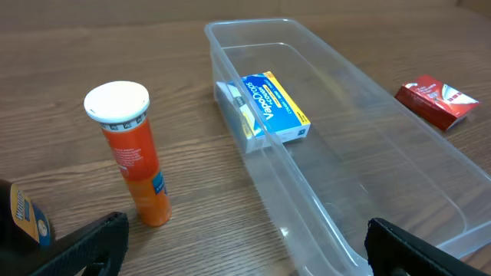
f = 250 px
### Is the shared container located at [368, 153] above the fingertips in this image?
yes

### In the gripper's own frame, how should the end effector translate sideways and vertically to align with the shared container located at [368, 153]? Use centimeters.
right 14.1 cm, down 6.9 cm

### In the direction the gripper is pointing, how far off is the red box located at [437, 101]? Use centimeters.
27.0 cm

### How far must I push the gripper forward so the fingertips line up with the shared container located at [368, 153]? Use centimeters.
17.8 cm

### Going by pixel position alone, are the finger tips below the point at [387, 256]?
no

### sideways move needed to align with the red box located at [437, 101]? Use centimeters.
right 27.3 cm

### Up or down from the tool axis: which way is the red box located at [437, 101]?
down

